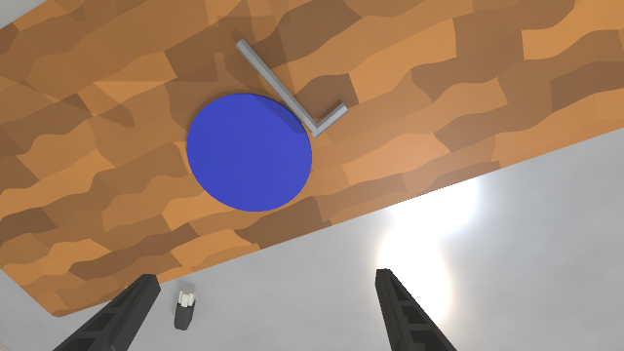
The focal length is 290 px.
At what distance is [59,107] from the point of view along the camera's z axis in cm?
19.4

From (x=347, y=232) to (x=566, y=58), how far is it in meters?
0.178

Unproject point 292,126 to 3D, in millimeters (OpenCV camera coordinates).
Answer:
(-13, -32, 190)

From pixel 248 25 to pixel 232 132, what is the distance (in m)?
0.065

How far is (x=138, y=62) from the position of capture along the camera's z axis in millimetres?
181

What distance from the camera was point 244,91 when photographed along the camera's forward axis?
18.6 cm

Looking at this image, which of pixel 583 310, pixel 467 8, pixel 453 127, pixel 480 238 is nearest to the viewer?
pixel 467 8

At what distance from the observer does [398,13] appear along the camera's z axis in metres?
0.165

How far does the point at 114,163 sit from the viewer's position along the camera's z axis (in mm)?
210

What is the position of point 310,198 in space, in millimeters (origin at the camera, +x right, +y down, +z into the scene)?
(-1, 17, 217)

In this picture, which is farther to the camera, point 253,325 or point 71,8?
point 253,325

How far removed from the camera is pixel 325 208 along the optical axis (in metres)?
0.220

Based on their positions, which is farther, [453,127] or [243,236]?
[243,236]

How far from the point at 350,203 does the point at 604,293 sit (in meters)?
0.238

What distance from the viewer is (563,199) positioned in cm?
21.2

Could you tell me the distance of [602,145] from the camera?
195 millimetres

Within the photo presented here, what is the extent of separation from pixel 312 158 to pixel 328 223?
56 mm

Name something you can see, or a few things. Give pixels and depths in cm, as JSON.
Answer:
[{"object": "plug", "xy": [184, 308], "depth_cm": 25.4}, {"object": "hex key", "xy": [288, 96], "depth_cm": 18.1}, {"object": "coaster", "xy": [249, 152], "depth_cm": 19.9}]
